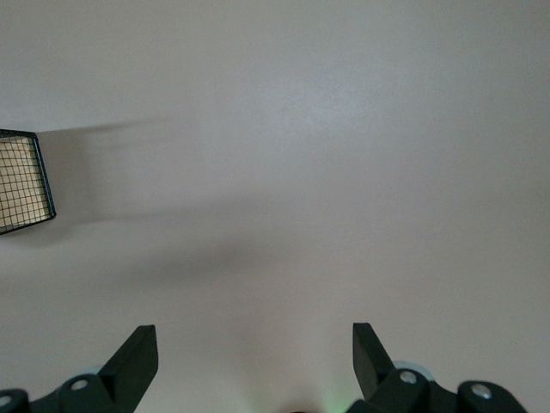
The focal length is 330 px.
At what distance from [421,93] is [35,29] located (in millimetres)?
678

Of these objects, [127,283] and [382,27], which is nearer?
[382,27]

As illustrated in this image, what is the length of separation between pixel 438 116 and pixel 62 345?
33.69 inches

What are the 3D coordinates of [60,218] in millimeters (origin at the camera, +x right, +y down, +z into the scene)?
(-409, 21, 623)

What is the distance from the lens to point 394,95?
588 millimetres

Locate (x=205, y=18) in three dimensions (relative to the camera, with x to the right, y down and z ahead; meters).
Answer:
(-0.122, -0.323, 0.563)

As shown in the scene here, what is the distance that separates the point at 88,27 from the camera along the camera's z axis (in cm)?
56.4

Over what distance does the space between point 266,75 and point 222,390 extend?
63.1 centimetres

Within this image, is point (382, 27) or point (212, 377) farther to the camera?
point (212, 377)

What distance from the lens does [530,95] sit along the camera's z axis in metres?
0.589

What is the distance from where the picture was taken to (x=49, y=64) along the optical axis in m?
0.574

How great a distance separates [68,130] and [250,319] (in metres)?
0.491

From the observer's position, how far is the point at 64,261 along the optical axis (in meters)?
0.638

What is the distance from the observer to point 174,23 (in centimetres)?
56.4

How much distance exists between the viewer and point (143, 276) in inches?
25.39

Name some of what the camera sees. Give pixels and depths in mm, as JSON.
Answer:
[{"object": "rack", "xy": [21, 181], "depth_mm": 585}]

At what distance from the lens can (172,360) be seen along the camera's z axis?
678 mm

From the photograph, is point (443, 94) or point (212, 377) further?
point (212, 377)
